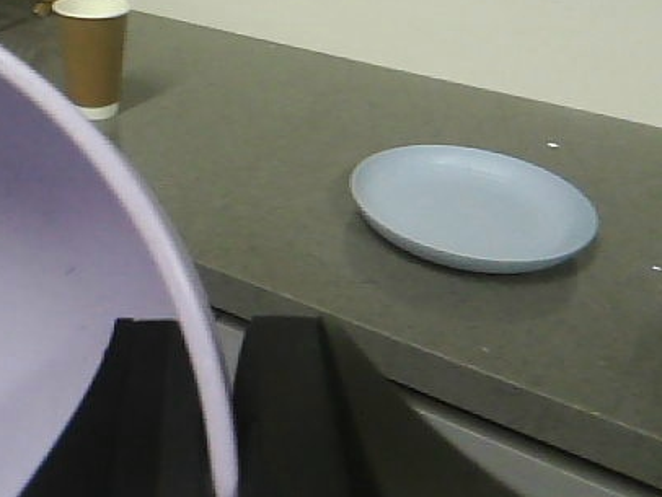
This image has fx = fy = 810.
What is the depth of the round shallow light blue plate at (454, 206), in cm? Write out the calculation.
Actual span ≈ 22.0 cm
Opposite edges: (350, 189), (595, 230)
Apparent span = √((595 − 350)² + (230 − 189)²) = 248 px
Distance from the camera = focal length × actual span / apparent span = 810 × 22.0 / 248 = 71.9 cm
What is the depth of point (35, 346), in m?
0.16
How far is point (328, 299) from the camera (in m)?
0.66
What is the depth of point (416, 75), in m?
1.16
